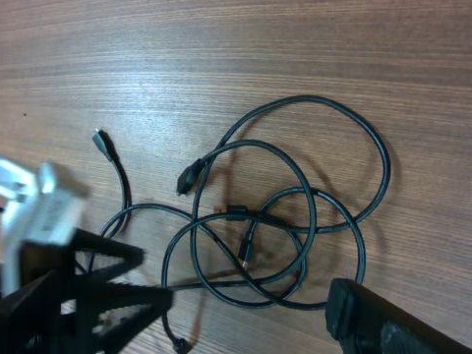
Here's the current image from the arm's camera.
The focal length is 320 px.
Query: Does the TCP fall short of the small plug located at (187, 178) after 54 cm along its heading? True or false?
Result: false
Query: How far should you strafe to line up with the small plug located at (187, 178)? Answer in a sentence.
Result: To be in line with the small plug located at (187, 178), the fingertips should slide 1.3 cm to the left.
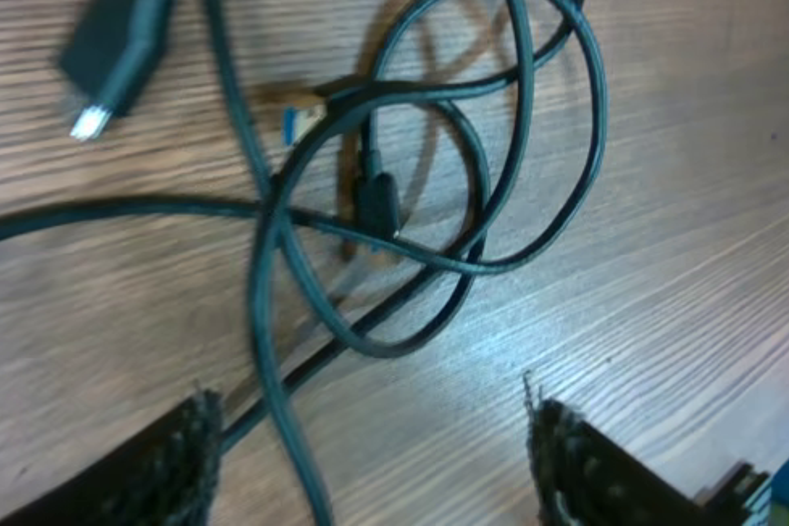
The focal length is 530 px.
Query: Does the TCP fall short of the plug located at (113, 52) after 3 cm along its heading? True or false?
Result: true
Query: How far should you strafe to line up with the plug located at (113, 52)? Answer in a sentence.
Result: To be in line with the plug located at (113, 52), the fingertips should slide 6.2 cm to the left.
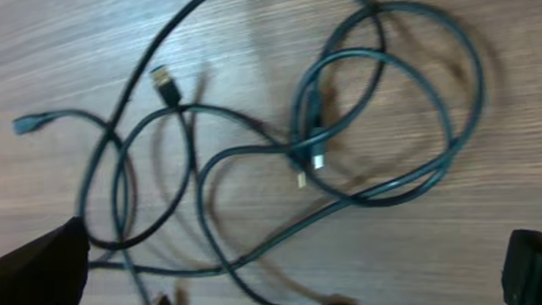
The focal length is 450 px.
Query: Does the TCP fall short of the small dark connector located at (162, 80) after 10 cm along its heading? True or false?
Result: true
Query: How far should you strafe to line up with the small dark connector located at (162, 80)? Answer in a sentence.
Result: To be in line with the small dark connector located at (162, 80), the fingertips should slide 11.4 cm to the left.
